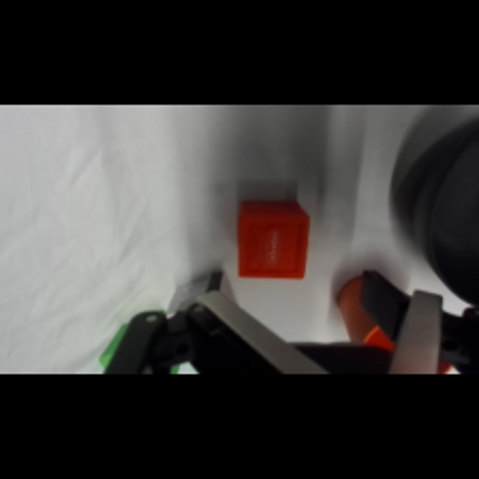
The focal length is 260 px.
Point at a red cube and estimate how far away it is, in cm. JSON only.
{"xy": [272, 238], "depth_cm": 21.4}
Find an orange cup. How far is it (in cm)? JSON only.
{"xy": [353, 308], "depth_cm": 24.3}
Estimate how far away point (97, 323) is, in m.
0.301
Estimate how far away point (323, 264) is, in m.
0.270
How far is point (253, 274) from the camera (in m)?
0.222
